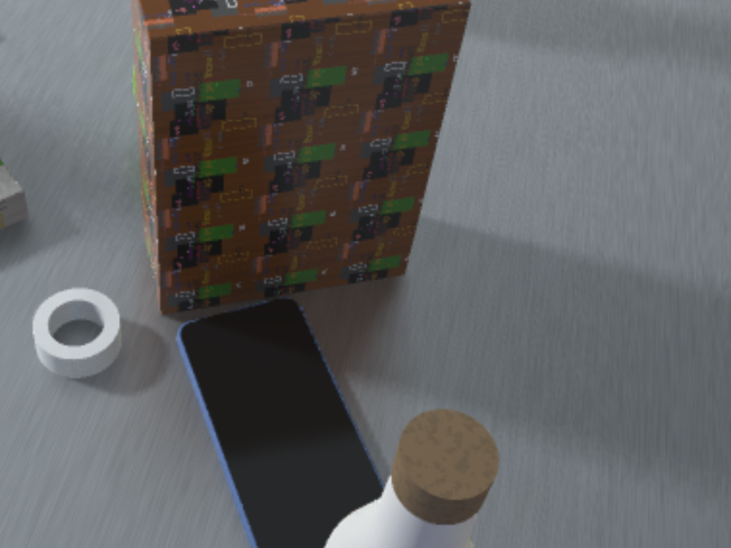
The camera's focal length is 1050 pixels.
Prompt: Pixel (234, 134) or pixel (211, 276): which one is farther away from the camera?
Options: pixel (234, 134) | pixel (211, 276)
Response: pixel (211, 276)

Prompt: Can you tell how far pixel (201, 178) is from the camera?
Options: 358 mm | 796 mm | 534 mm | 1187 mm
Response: 534 mm

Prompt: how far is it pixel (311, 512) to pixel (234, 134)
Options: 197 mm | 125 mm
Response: 197 mm

